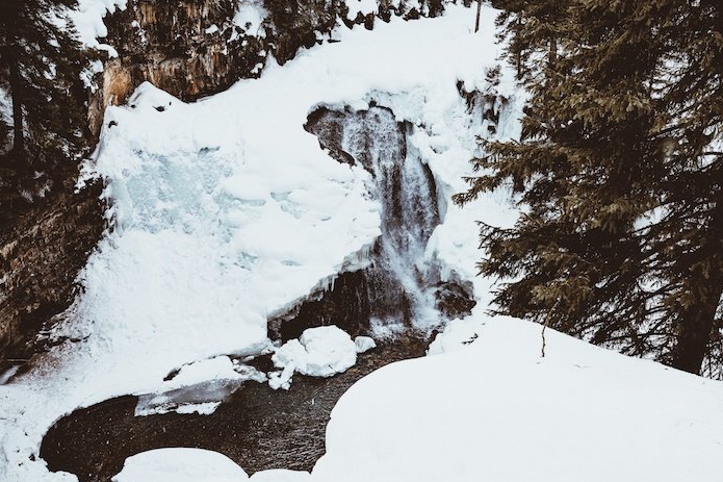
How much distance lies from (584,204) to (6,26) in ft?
43.4

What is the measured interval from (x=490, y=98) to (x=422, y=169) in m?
4.58

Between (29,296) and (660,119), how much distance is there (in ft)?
47.5

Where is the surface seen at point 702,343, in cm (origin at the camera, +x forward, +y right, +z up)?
(558, 410, -123)

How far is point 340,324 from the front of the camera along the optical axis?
14.6 m

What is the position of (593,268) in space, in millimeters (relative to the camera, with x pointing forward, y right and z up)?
(5523, 2752, -324)

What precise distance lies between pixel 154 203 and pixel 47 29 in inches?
224

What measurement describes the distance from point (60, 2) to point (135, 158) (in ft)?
16.1

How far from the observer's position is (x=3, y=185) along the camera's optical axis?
37.5 feet

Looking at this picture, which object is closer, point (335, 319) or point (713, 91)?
point (713, 91)

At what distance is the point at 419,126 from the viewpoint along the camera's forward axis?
18.7m

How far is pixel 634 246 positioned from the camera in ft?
19.0

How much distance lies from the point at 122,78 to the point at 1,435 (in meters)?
12.5

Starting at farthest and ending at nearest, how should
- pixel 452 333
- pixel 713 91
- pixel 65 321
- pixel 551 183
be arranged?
pixel 65 321 → pixel 452 333 → pixel 551 183 → pixel 713 91

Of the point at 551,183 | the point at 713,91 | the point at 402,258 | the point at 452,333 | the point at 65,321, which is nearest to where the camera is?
the point at 713,91

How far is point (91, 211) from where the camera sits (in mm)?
14726

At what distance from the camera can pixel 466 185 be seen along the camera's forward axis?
56.9 ft

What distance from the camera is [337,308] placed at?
14804 millimetres

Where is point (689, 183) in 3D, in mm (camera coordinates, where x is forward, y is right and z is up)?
(5388, 3778, 656)

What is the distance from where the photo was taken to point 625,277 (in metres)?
5.98

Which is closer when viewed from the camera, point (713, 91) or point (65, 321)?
point (713, 91)

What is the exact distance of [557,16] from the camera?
57.4 ft

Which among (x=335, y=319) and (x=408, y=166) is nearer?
(x=335, y=319)
